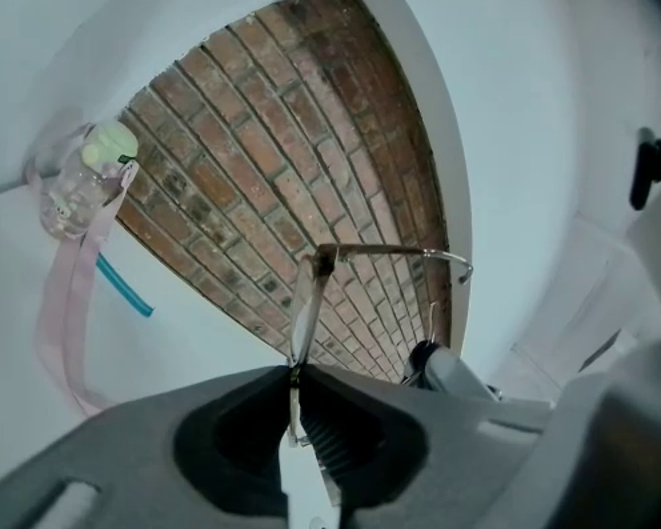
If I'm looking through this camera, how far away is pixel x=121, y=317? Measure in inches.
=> 7.8 inches.
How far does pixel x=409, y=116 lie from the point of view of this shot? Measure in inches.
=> 17.5 inches.
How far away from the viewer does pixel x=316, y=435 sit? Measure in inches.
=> 3.3 inches.
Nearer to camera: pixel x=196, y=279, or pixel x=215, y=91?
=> Pixel x=215, y=91.
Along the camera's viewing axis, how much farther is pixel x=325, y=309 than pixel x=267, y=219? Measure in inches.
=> 8.4 inches.
